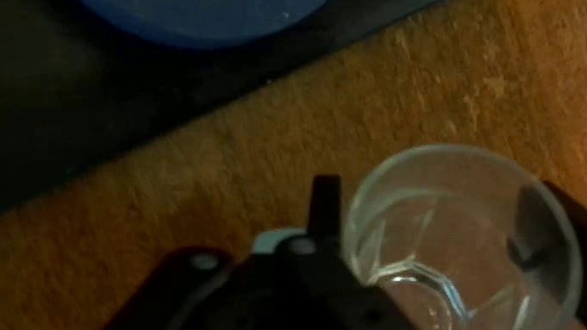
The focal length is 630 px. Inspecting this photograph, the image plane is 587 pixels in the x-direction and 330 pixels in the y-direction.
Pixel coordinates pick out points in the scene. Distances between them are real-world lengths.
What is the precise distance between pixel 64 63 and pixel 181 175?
0.054m

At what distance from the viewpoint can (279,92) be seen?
238 millimetres

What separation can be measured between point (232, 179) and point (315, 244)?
0.351 ft

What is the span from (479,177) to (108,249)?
0.399ft

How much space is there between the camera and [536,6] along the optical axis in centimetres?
28.9

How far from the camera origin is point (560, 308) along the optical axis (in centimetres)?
14.0

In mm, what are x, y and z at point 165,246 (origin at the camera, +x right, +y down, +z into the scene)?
(-43, 28, 219)

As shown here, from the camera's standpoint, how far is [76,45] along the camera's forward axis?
19.7 centimetres

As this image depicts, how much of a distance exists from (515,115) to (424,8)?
0.075 m

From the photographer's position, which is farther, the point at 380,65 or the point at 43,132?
the point at 380,65

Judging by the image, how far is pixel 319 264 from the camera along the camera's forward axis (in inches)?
4.61

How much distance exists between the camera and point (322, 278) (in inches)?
4.35

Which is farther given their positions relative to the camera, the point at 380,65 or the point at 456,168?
the point at 380,65

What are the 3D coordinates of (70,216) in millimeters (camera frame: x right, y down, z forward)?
(-72, 17, 208)

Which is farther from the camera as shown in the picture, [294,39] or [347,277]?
[294,39]

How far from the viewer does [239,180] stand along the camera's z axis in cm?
23.0

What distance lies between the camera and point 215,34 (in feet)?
0.626
